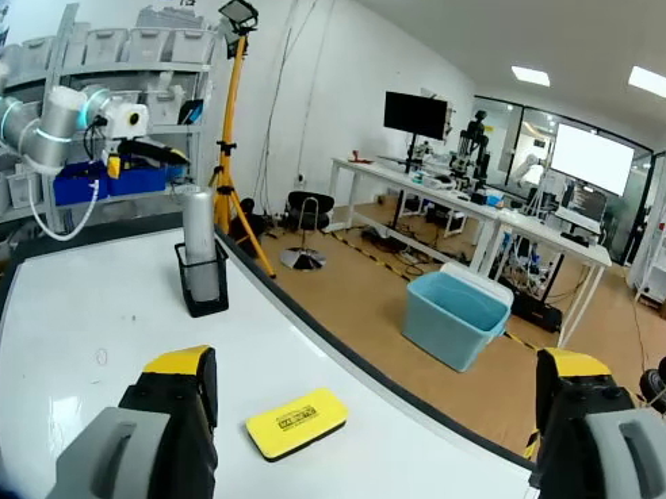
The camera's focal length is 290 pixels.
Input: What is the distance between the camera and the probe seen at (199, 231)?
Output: 382 millimetres
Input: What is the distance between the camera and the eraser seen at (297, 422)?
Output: 261 millimetres
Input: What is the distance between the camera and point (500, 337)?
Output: 1583 millimetres
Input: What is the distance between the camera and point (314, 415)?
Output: 272 millimetres
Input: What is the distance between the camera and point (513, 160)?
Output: 4536 millimetres
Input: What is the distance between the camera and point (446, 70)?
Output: 3894 millimetres
